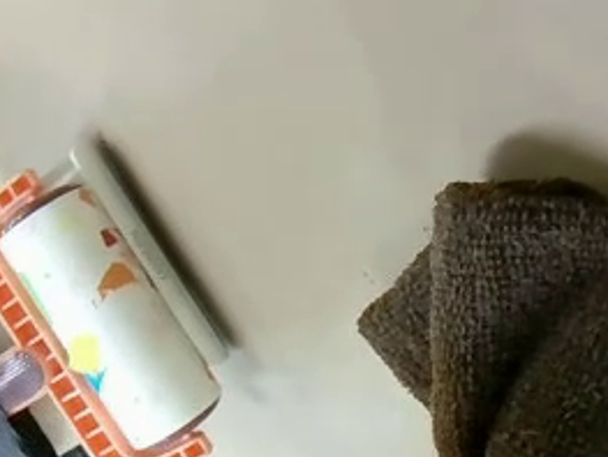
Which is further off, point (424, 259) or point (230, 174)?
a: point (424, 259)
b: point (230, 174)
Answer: b
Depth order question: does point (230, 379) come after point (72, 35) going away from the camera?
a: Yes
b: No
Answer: a
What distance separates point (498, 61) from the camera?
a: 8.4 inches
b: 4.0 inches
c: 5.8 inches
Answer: c
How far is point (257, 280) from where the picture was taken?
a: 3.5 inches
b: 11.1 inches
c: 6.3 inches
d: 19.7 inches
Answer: b
